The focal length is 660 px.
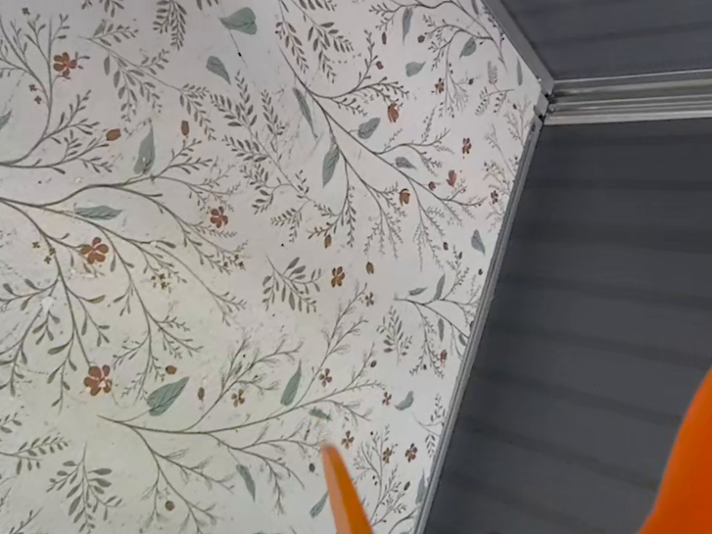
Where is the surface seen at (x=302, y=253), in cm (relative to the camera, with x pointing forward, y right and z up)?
(53.3, -4.2, 1.3)

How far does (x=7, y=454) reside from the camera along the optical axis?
0.40 meters

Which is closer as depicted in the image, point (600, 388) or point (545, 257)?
point (600, 388)

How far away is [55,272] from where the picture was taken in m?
0.40

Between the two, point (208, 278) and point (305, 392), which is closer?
point (208, 278)

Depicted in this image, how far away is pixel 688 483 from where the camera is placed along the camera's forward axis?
0.12 metres

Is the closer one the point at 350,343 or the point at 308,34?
the point at 308,34

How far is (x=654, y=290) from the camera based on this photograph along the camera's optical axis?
0.69m

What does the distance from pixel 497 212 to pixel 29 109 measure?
0.49 meters

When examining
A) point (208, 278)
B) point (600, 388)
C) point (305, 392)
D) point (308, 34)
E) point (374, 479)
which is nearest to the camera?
point (208, 278)

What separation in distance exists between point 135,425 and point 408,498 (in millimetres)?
309

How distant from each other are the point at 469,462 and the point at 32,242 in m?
0.53

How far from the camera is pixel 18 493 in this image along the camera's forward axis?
15.85 inches

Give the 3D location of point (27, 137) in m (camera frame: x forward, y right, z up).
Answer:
(0.381, -0.187, 0.071)

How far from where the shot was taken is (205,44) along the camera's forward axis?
1.484 ft

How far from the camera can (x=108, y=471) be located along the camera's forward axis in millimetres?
440

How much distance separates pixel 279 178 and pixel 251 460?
0.660 feet

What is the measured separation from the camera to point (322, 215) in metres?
0.55

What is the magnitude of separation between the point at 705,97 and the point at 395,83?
14.69 inches

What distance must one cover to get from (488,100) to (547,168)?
179 mm

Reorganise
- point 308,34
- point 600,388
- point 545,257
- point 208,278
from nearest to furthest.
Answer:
point 208,278 < point 308,34 < point 600,388 < point 545,257

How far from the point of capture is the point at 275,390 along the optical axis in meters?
0.53

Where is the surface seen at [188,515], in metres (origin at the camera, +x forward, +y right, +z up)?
(0.487, -0.116, -0.160)
